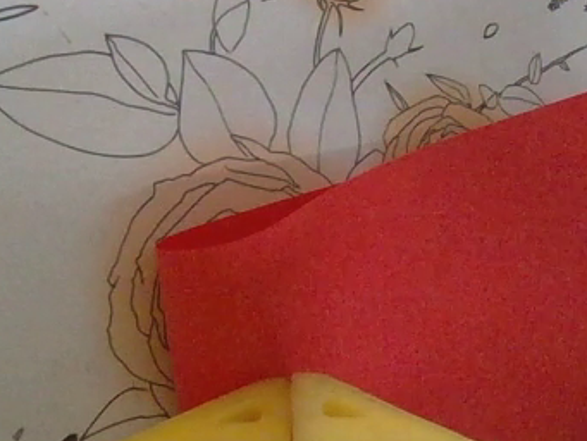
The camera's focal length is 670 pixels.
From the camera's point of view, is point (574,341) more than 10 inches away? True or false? false
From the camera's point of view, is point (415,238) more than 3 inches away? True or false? true
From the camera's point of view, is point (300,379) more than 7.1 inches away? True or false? false
